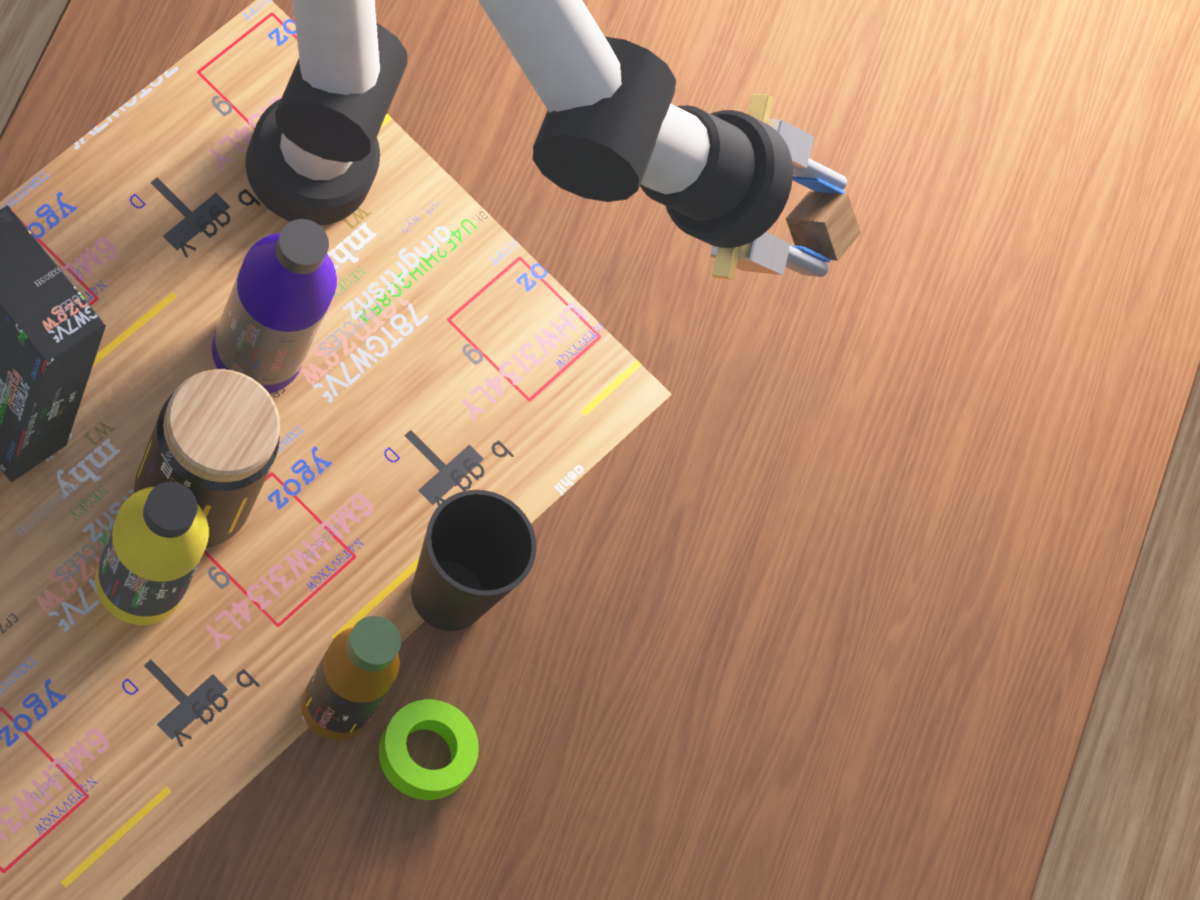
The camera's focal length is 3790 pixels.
* **camera-to-jar near (215, 446) distance (metres):** 2.22
* **range to pixel (805, 820) (metres):** 2.36
* **range the cup near (471, 558) to the bottle near (152, 554) (metres):** 0.23
* **depth of the bottle near (152, 554) (metres):** 2.21
* **the cup near (471, 558) distance from viewpoint (metres):** 2.35
* **measured depth of pixel (350, 637) (metres):** 2.20
* **depth to pixel (177, 502) (metres):** 2.20
